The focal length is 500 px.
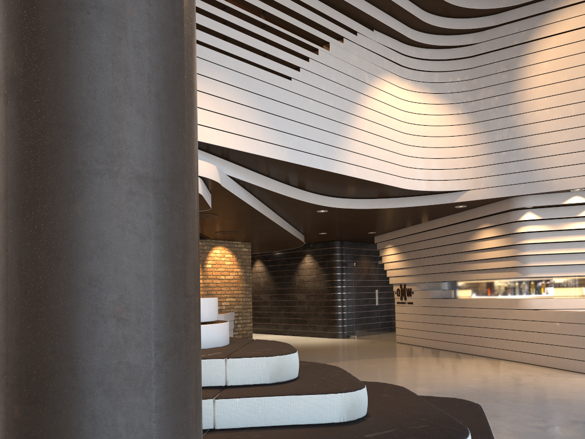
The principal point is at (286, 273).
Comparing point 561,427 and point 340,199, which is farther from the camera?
point 340,199

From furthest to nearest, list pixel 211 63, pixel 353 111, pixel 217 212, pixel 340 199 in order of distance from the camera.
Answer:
pixel 340 199 → pixel 217 212 → pixel 353 111 → pixel 211 63

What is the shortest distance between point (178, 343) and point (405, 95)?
26.3ft

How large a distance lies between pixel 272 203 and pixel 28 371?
7.33 meters

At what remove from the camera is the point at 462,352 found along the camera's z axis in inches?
395

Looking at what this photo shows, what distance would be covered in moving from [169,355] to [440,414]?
2.42m

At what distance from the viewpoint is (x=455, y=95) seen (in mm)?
8252

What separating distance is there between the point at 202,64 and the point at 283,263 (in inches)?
401

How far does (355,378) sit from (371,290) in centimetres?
1042

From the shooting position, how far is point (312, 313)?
47.4 feet

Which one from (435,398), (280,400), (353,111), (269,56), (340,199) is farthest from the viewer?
(340,199)

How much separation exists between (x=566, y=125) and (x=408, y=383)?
4.46 m

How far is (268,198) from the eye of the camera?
24.9ft

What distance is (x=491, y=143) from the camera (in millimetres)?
7993

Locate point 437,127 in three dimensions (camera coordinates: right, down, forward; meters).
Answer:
(2.48, -2.40, 8.25)

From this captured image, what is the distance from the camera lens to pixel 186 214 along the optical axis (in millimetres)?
951

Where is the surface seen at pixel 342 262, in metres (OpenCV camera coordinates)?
(1.54, -0.31, 13.93)

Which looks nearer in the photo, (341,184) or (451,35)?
(341,184)

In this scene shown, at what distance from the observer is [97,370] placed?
32.3 inches

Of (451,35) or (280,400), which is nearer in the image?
(280,400)

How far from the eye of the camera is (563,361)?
25.3 feet

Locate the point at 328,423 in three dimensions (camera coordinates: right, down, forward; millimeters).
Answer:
(225, 809, 2731)

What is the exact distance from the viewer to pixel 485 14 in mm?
7919
